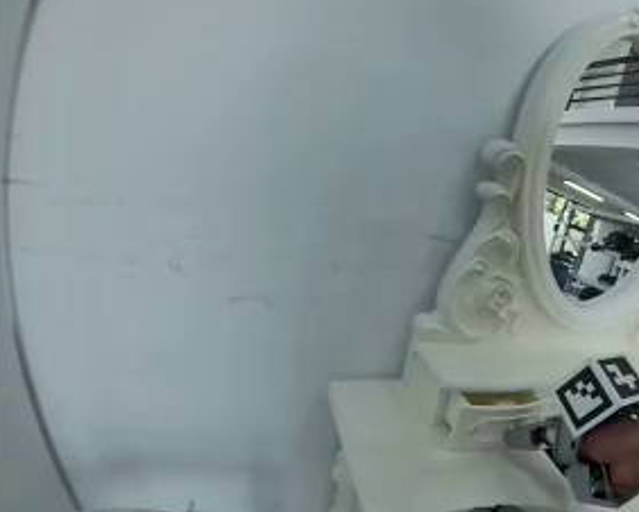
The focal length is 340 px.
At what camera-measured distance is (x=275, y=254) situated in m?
0.533

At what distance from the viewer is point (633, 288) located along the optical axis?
567 mm

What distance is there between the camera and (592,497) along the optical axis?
21.0cm

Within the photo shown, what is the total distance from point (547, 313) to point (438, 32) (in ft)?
1.708

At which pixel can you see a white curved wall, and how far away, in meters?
(273,137), 0.503 meters

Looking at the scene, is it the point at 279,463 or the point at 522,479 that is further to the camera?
the point at 279,463

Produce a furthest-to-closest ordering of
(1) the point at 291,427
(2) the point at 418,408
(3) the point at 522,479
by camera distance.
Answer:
(1) the point at 291,427
(2) the point at 418,408
(3) the point at 522,479

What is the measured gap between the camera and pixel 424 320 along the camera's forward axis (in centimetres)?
53.4

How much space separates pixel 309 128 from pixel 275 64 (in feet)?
0.319

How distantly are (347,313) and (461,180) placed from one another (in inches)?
11.04

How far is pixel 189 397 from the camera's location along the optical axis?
0.560 m

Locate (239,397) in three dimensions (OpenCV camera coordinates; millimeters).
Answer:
(-144, 222, 568)

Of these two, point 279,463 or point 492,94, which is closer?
point 492,94

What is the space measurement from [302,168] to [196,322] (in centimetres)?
26.7

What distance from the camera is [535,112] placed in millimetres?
463

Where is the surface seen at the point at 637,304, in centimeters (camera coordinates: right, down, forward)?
(72.8, 7.5, 56.4)

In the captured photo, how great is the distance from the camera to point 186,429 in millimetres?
570

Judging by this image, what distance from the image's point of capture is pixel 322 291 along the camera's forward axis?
0.546 metres
